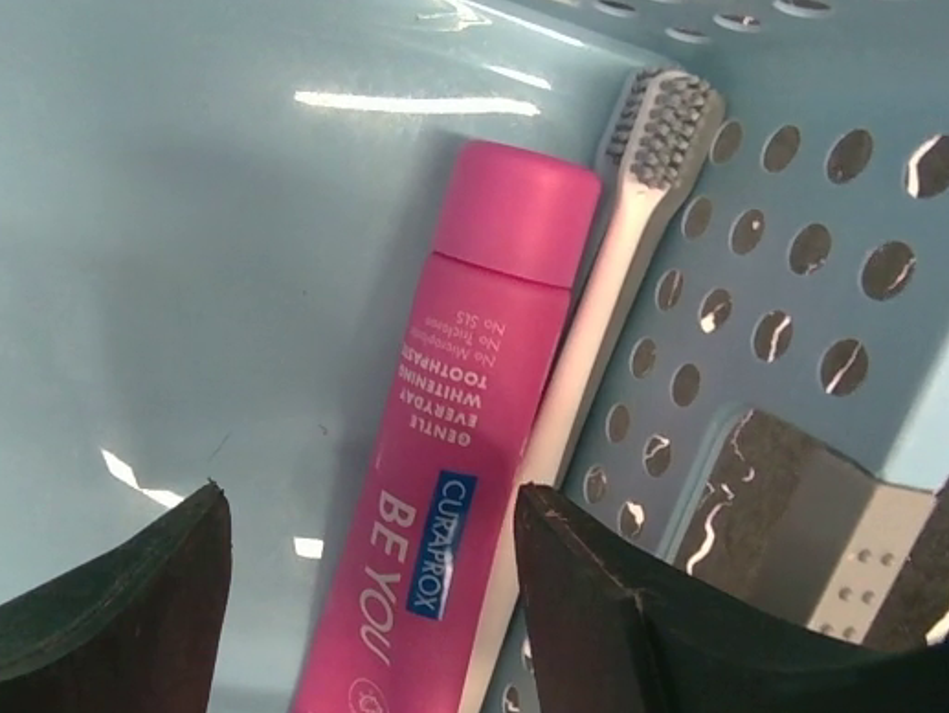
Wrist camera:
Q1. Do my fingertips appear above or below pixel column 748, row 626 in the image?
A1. above

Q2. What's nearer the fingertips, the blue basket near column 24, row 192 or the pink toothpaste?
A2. pink toothpaste

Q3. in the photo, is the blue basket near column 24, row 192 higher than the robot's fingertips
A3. yes

